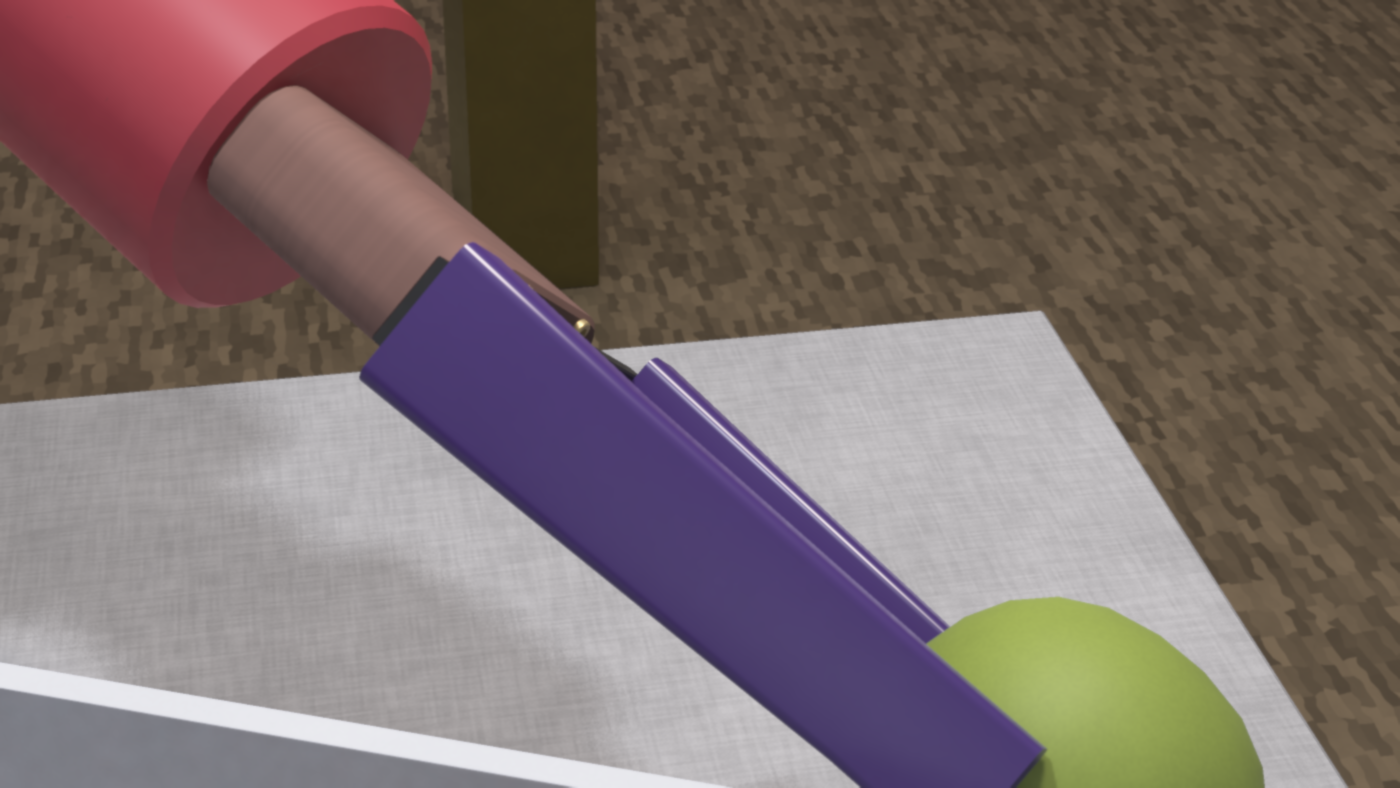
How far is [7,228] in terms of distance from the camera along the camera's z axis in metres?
2.260

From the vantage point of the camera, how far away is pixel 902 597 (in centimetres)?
42.7

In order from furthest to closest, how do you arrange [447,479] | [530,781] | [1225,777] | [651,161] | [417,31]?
[651,161] → [447,479] → [417,31] → [1225,777] → [530,781]

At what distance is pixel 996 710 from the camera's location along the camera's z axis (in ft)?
1.110

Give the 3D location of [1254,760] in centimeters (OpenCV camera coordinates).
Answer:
(9.1, 6.0, 36.1)

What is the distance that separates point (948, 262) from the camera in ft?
7.318

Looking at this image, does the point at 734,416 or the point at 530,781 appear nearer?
the point at 530,781

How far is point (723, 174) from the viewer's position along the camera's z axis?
7.832 feet

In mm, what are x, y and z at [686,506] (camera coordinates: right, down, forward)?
(-2, 18, 343)

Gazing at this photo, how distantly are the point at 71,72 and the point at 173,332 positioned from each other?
68.00 inches

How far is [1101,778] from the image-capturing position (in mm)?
343

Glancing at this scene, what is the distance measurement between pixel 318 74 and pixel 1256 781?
0.211 meters

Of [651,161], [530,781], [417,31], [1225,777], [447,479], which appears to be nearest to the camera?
[530,781]

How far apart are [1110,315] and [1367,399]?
0.259m

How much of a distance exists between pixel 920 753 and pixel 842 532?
102mm

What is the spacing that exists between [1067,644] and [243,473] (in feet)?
1.232

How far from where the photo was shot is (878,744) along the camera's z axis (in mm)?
340

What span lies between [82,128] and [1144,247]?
1943 mm

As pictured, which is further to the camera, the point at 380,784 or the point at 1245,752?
the point at 1245,752

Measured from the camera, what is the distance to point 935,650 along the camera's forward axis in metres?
0.370

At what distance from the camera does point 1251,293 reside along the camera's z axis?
2.187 metres

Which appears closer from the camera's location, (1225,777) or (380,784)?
(380,784)

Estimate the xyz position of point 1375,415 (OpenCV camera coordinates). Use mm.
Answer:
(616, 20, 2003)
